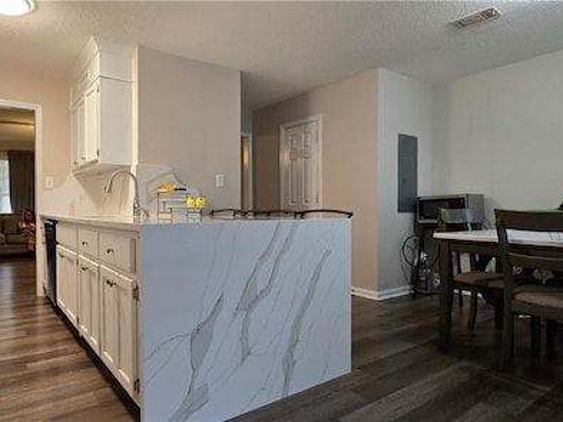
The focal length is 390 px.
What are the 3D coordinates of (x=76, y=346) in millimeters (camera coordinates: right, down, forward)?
(-1351, 897, 2412)

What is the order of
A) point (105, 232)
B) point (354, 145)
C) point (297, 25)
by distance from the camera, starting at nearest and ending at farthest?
point (105, 232) < point (297, 25) < point (354, 145)

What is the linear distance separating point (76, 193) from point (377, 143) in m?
3.20

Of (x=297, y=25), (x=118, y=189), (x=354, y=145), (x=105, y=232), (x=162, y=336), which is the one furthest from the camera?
(x=354, y=145)

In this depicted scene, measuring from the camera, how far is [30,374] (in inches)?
78.7

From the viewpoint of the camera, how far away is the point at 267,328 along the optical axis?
182 centimetres

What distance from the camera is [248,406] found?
1.76 metres

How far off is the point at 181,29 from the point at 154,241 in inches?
84.0

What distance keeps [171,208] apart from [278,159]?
2.73 m

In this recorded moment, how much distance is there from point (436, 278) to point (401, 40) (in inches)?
96.0

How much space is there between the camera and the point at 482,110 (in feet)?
14.2

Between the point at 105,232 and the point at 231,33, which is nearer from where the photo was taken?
the point at 105,232

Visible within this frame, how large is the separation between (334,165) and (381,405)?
2968 mm

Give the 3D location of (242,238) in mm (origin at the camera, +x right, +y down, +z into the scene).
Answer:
(-178, 121, 1709)

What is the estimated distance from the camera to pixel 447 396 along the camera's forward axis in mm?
1994

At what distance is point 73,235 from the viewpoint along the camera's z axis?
249 cm

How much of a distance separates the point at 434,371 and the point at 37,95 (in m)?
4.24

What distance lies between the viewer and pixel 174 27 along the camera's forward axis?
2900mm

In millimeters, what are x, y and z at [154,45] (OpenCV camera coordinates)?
(-1087, -1407, 3179)

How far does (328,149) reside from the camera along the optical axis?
4545 mm

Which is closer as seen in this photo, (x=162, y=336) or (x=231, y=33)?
(x=162, y=336)

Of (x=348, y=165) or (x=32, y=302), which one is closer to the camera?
(x=32, y=302)

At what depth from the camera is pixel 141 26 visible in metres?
2.84
